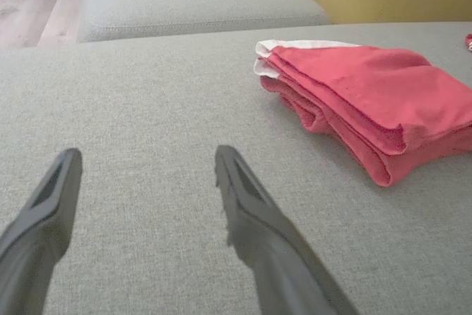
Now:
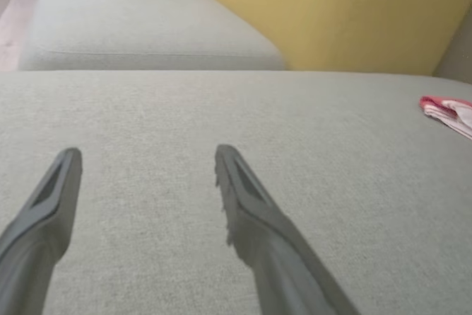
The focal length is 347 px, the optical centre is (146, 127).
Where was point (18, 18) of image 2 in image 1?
[67, 10]
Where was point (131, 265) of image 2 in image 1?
[189, 165]
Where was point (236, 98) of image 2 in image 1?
hidden
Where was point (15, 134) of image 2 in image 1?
[87, 83]
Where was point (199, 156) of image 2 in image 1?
[244, 90]
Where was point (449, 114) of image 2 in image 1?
out of view
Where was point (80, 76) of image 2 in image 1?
[134, 40]
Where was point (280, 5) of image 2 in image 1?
out of view
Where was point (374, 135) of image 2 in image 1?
hidden
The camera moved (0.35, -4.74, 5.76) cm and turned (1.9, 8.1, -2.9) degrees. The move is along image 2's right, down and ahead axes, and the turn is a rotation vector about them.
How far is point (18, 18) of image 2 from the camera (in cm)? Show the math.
Same point in image 1: (67, 10)
Lens distortion: small
Corrected for the turn = (67, 10) rotated by (-1.9, -8.1, 2.9) degrees = (21, 13)
Shift in y = 13 - 18 = -5 px, too small to triangulate
Depth ≈ 190.7 cm
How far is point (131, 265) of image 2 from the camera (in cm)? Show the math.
Same point in image 1: (189, 165)
Lens distortion: small
Corrected for the turn = (189, 165) rotated by (-1.9, -8.1, 2.9) degrees = (138, 177)
Shift in y = 177 - 265 = -88 px
Pixels from centre = 177 - 127 = 50 px
Depth = (focal length × move down - pixels from centre × move ahead) / shift = (347 × (-4.74) - 50 × 5.76) / (-88) = (-1644.78 - 288) / (-88) = -1932.78 / (-88) = 22.0 cm
